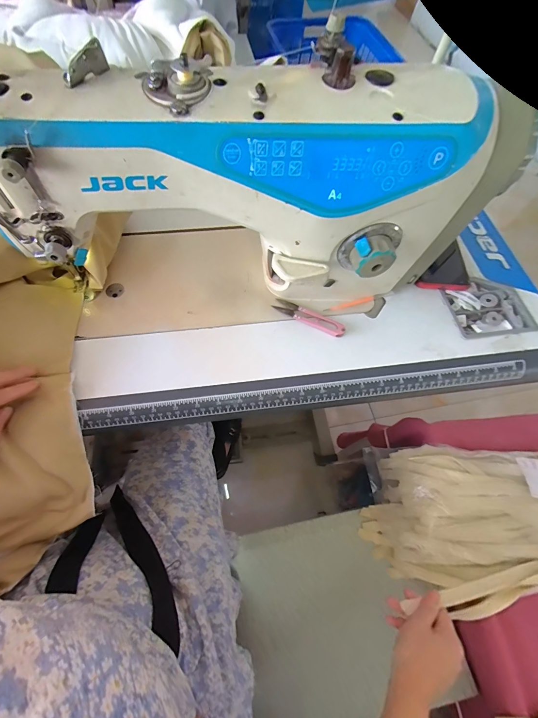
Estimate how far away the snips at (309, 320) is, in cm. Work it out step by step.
Edges: (276, 303), (344, 333)
True size ≈ 10.2 cm
Size in the image = √((344 − 276)² + (333 − 303)²) = 74 px
Focal length ≈ 310 px
Distance from the camera = focal length × true size / size in the image = 310 × 10.2 / 74 = 42.7 cm
